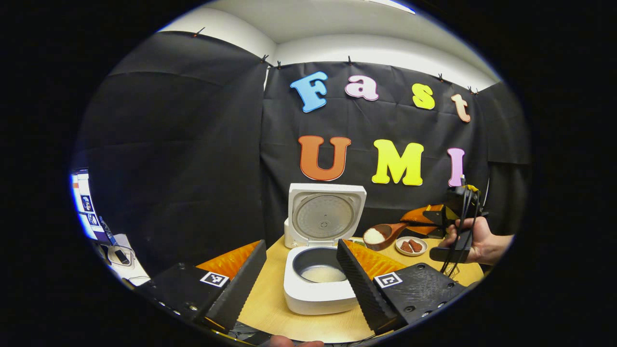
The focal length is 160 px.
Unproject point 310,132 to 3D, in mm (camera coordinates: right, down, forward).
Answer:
(16, -300, 921)

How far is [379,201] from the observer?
854mm

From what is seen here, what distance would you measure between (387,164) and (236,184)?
90.1cm

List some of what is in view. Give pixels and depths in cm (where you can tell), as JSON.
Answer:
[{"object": "wooden spoon", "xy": [385, 231]}, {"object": "rice cooker", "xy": [321, 270], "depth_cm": 45.6}, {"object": "table", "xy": [270, 308]}]

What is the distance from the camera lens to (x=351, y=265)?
0.10m

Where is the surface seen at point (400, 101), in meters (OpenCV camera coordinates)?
(0.599, -0.540, 0.755)

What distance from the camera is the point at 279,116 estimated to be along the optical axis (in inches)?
36.70

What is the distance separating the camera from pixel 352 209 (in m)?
0.45

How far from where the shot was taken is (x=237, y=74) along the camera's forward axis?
26.54 inches

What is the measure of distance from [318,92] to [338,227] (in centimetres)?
91.5

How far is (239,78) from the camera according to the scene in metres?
0.70

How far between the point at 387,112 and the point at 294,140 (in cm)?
63.3

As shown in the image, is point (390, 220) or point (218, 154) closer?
point (218, 154)

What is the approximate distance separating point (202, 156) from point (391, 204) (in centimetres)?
110.2

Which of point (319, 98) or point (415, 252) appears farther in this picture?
point (319, 98)

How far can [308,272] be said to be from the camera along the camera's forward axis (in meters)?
0.45

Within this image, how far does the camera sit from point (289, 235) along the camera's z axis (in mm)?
646

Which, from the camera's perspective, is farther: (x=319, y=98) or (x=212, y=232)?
(x=319, y=98)
